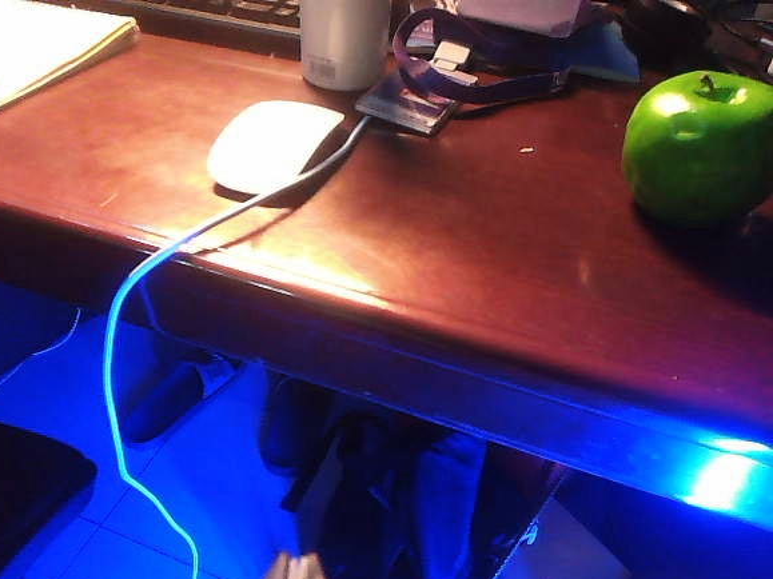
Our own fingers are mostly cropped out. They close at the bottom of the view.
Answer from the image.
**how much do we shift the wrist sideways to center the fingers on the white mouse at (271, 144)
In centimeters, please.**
left by 4.6 cm

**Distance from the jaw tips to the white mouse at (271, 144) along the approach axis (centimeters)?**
approx. 30.9 cm

